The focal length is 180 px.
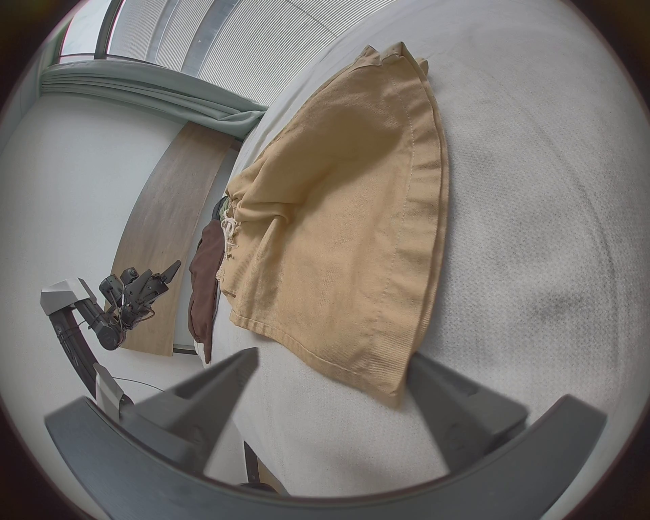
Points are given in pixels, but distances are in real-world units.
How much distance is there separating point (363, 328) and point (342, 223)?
79 mm

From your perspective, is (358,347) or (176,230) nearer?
(358,347)

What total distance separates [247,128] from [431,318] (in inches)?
55.46

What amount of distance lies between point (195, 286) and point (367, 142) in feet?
1.876

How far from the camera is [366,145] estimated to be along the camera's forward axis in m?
0.118

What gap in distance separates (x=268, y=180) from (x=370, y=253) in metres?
0.130

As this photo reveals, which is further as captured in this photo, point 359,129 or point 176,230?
point 176,230

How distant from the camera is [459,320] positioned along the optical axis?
0.208ft

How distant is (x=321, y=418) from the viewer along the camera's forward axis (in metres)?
0.101

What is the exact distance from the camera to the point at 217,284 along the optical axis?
1.331 feet

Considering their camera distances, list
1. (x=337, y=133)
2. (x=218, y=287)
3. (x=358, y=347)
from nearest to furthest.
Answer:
(x=358, y=347), (x=337, y=133), (x=218, y=287)

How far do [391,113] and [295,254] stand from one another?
15.1 cm

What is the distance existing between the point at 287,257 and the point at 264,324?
0.258 feet

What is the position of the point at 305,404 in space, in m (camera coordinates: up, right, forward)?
(-0.114, -0.015, 0.116)

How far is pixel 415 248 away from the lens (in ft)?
0.287

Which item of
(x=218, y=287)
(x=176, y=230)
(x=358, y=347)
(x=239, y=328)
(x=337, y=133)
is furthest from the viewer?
(x=176, y=230)

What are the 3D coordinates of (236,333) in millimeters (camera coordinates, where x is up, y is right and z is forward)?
(-121, -146, 260)

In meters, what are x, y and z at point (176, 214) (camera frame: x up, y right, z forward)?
(0.254, -0.817, 0.778)

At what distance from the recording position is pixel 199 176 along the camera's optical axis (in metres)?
0.890

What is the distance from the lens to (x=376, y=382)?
0.268 ft

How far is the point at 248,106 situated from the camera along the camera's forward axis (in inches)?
33.69

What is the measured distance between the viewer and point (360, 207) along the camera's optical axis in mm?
126
